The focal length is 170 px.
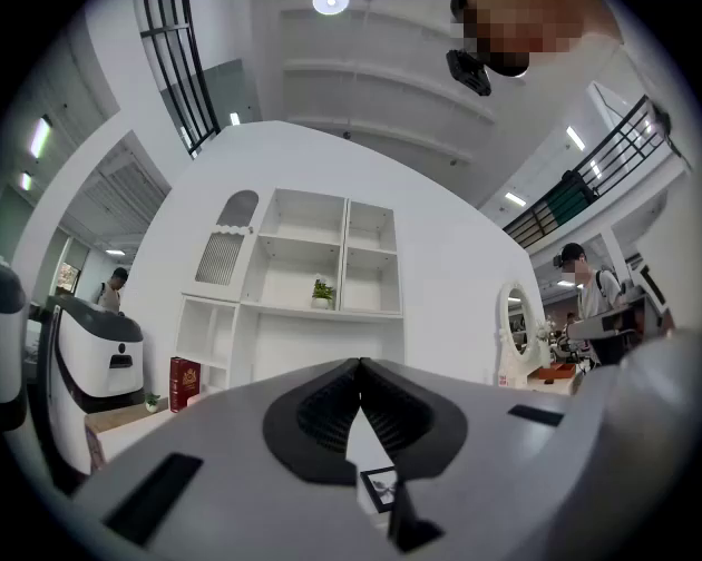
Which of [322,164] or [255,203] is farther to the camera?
[322,164]

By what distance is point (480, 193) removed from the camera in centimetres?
379.9

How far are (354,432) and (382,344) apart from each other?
1.544 feet

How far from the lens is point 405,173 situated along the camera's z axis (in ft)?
4.993

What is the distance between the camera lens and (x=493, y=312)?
3.566 ft

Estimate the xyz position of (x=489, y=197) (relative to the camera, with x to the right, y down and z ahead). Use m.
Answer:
(3.895, -2.339, 3.615)

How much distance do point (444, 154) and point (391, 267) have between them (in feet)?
16.056

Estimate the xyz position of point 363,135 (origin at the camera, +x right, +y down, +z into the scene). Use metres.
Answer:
(0.302, -3.652, 3.420)

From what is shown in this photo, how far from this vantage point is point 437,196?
146.3 cm

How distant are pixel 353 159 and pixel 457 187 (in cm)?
402.6

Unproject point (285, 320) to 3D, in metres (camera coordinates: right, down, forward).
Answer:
(-0.359, 0.219, 0.885)

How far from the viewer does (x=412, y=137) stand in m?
3.361

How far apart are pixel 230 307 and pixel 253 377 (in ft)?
1.423

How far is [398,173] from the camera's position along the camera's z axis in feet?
4.916

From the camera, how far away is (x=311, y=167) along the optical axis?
1.333m

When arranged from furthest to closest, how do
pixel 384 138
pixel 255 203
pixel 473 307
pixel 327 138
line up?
pixel 384 138 > pixel 327 138 > pixel 473 307 > pixel 255 203

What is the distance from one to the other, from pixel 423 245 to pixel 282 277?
1001mm

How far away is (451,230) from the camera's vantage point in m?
1.305

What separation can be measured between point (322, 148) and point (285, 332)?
5.845ft

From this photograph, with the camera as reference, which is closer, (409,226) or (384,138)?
(409,226)

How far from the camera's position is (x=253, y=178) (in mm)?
1206

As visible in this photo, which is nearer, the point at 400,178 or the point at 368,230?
the point at 368,230

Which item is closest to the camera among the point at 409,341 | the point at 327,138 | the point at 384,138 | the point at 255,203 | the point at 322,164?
the point at 255,203
